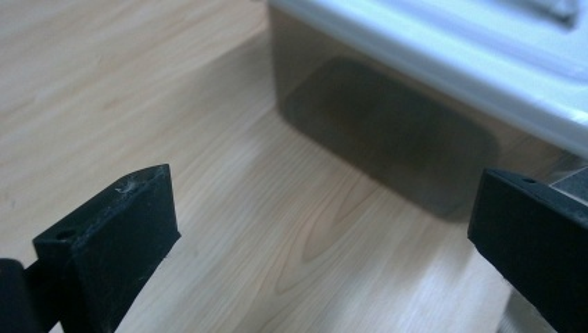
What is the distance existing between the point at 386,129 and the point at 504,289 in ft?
0.509

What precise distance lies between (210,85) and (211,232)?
0.154 metres

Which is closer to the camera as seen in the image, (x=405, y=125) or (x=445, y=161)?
(x=445, y=161)

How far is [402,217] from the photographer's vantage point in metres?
0.237

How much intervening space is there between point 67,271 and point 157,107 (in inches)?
9.99

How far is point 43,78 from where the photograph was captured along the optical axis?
290 mm

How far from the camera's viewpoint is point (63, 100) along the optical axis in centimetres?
27.7

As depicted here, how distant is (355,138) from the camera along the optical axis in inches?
10.89

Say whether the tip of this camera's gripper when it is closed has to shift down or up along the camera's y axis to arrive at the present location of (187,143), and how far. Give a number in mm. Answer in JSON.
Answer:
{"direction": "up", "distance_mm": 28}

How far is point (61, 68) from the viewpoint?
0.978 ft

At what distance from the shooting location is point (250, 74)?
0.312 metres

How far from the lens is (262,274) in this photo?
0.680 feet

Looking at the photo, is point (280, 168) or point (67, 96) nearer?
point (280, 168)

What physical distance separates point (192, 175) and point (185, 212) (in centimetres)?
3.3

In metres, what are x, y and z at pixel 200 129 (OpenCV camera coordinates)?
(-0.084, -0.033, 0.270)

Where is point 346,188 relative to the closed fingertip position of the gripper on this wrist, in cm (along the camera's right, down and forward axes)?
(3.3, 1.0, 13.5)

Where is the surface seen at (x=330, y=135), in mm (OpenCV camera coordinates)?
(33, -29, 276)

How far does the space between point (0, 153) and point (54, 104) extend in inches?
2.30

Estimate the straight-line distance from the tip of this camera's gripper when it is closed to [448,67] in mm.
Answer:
95

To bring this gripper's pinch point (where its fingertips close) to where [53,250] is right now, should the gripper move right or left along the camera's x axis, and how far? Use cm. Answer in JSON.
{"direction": "left", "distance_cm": 5.2}

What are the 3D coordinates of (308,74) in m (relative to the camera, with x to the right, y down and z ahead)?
(0.015, -0.098, 0.319)

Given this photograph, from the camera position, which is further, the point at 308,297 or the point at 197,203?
the point at 197,203

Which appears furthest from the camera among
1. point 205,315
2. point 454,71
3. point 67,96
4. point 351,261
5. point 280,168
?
point 67,96

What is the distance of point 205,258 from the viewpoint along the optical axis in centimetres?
21.0

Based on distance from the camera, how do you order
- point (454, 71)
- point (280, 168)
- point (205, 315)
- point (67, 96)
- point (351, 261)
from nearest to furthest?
1. point (454, 71)
2. point (205, 315)
3. point (351, 261)
4. point (280, 168)
5. point (67, 96)

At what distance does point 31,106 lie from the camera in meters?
0.271
